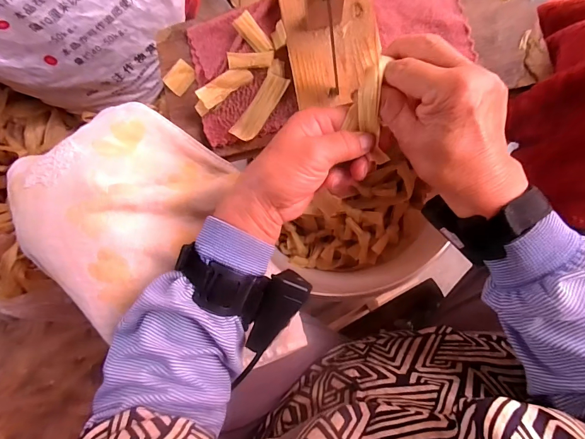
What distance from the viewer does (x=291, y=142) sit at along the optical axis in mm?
272

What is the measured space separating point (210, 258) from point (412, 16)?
310mm

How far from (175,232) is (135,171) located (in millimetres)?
64

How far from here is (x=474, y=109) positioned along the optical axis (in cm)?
23.9

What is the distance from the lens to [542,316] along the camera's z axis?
25.3 centimetres

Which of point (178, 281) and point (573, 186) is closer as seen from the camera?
point (178, 281)

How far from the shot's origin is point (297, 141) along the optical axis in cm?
27.2

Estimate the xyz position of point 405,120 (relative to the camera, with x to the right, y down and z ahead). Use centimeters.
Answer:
(8.2, -7.2, 26.6)

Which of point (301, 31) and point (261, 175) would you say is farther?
point (301, 31)

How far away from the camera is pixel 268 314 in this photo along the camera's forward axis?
302 millimetres

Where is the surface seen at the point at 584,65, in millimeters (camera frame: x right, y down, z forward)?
(247, -130, 311)

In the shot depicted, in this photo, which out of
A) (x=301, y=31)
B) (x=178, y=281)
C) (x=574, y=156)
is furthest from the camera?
(x=301, y=31)

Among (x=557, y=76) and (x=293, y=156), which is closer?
(x=293, y=156)

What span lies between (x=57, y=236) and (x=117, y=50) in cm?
38.4

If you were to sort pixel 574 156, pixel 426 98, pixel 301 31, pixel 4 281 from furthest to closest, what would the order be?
pixel 4 281, pixel 301 31, pixel 574 156, pixel 426 98

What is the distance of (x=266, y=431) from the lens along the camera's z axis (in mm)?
344

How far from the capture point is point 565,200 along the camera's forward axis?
323 mm

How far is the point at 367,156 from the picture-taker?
0.962 feet

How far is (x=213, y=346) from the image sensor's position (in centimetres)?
28.1

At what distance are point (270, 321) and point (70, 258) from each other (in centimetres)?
16.8

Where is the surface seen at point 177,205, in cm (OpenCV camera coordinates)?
(-10.2, -1.3, 32.4)

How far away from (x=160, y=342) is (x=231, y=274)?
7.4cm

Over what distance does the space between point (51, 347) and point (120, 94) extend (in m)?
0.421
